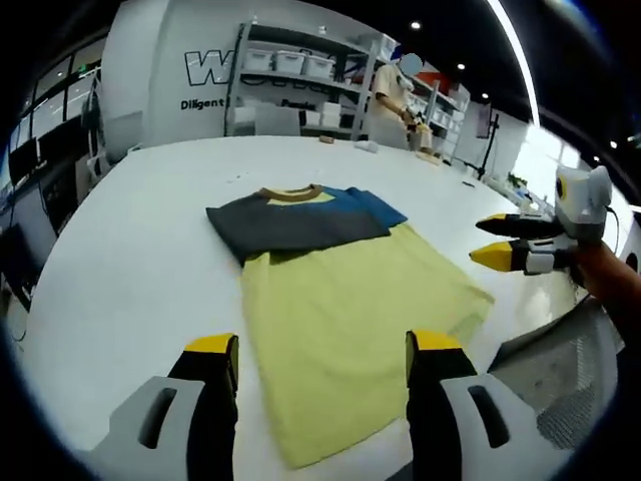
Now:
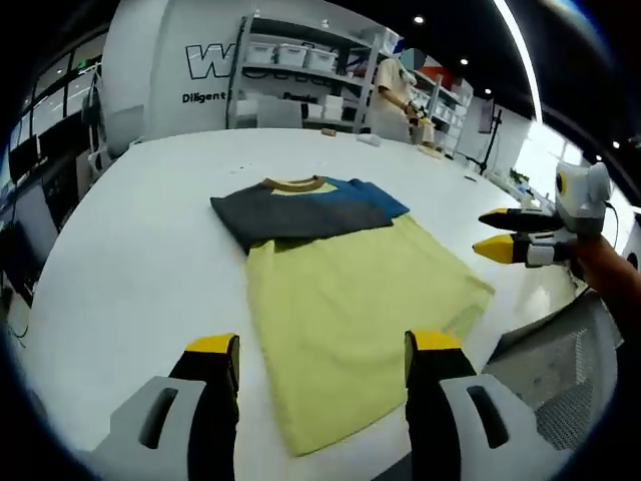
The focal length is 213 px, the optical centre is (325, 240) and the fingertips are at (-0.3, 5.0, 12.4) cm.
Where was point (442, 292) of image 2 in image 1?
[440, 301]
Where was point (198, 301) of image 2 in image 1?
[194, 312]
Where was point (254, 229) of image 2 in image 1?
[250, 241]
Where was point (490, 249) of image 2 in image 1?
[487, 256]
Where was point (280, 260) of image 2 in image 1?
[276, 271]
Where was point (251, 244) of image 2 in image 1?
[247, 256]
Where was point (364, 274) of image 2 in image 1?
[361, 285]
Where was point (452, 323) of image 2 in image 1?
[451, 332]
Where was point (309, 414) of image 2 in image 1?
[305, 427]
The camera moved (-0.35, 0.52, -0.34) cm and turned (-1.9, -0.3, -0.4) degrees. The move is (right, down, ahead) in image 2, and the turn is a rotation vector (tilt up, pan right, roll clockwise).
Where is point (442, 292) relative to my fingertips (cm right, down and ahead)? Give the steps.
Same point in image 1: (440, 301)
Lens distortion: too large to triangulate
Estimated depth ~ 26.4 cm
Right of the camera ~ 16.7 cm
Down from the camera ~ 7.4 cm
From the fingertips = (right, down, depth) - fingertips = (16.7, 7.4, 26.4) - (-0.3, 5.0, 12.4) = (17.0, 2.4, 14.0) cm
Between the fingers? no
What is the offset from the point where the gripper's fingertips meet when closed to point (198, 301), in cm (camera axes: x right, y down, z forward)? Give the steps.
Same point in image 1: (194, 312)
Lens distortion: too large to triangulate
Estimated depth ~ 18.9 cm
Right of the camera ~ -13.3 cm
Down from the camera ~ 6.4 cm
From the fingertips = (right, down, depth) - fingertips = (-13.3, 6.4, 18.9) - (-0.3, 5.0, 12.4) = (-13.0, 1.4, 6.5) cm
Between the fingers? no
